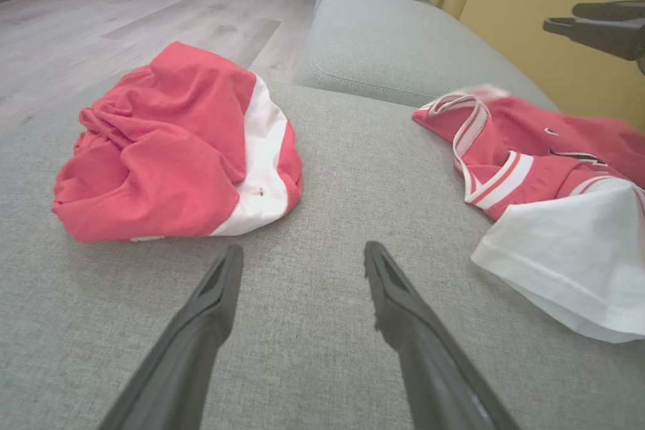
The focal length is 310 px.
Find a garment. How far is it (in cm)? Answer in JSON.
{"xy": [182, 168], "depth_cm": 16.9}
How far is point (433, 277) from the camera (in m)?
0.194
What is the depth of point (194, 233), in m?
0.160
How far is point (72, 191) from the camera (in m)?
0.167
